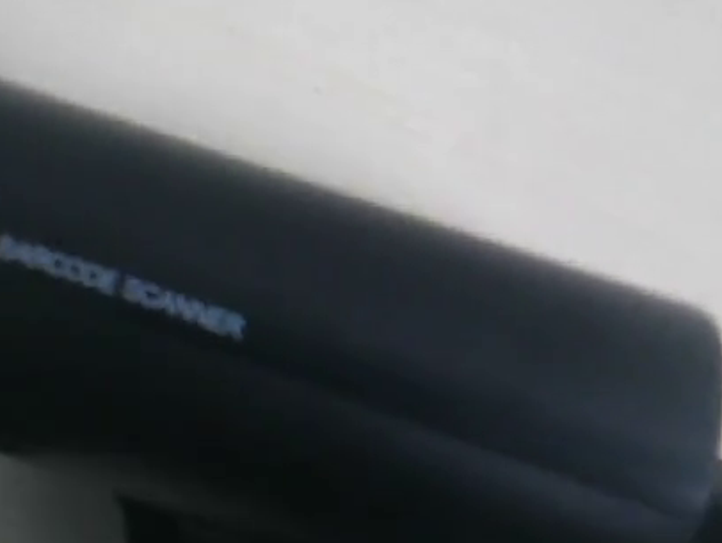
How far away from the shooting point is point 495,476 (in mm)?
91

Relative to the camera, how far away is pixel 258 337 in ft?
0.29

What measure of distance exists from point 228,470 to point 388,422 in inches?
0.71

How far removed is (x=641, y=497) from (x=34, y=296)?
2.53 inches

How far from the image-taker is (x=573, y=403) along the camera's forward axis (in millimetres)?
92

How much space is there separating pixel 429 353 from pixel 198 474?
0.03 metres

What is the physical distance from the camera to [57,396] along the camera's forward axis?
0.298ft

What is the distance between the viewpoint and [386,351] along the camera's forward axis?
0.09 meters

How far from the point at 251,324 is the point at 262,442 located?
12 millimetres

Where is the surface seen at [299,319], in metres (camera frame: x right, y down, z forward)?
(-0.006, 0.005, 0.090)

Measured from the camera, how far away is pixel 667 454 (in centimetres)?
9.2

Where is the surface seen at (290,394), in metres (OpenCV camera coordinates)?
(-0.007, 0.012, 0.090)

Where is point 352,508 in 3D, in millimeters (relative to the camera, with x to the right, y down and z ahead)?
(-1, 25, 94)

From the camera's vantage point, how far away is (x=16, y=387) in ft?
0.30

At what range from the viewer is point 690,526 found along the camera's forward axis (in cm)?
9.3

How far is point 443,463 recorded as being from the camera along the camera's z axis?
0.298ft

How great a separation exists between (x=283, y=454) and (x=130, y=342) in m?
0.02
